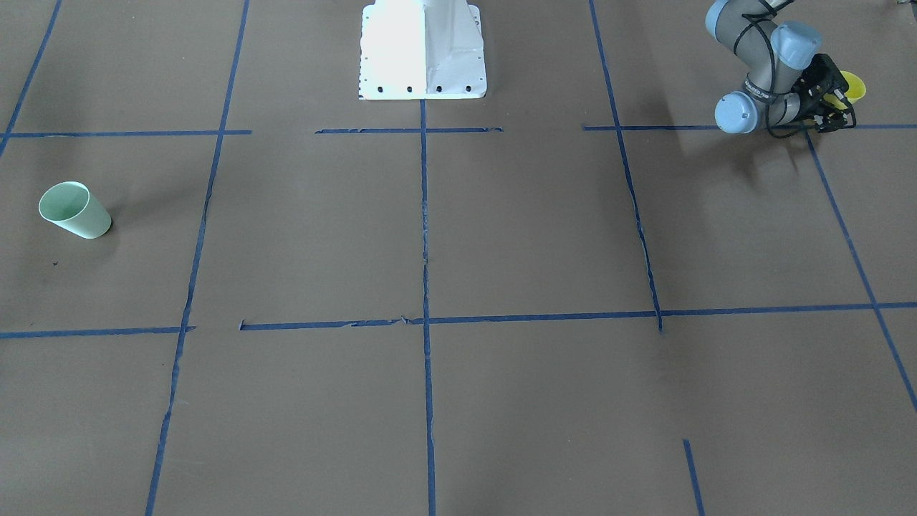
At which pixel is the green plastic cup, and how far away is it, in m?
(71, 206), 0.848 m
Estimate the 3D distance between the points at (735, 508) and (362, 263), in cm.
69.6
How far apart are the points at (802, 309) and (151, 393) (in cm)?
109.5
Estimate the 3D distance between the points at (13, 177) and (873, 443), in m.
1.540
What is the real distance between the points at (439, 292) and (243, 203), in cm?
40.0
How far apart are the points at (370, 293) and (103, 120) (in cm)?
64.5
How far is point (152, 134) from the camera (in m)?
0.967
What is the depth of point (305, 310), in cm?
83.6
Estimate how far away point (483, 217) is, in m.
0.919
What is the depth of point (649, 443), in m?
0.765
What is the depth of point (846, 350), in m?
0.846
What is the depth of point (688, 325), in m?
0.850
